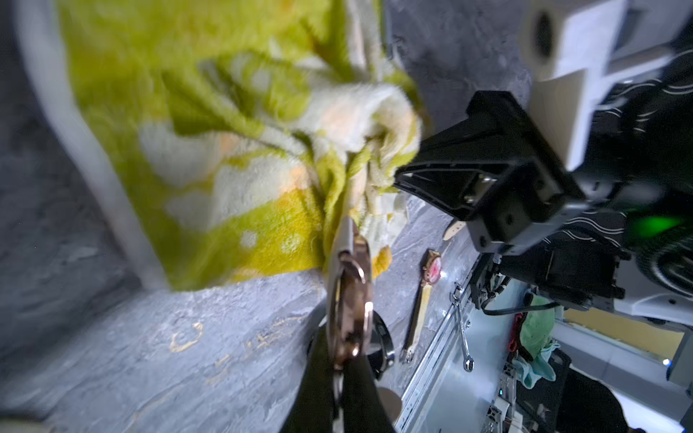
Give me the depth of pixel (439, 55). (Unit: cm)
22 centimeters
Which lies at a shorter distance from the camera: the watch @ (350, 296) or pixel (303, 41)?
the watch @ (350, 296)
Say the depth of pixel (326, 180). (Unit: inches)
5 inches
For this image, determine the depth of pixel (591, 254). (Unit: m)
0.33 meters
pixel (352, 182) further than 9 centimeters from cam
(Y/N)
Y
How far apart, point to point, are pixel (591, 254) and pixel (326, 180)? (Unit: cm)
41 centimeters
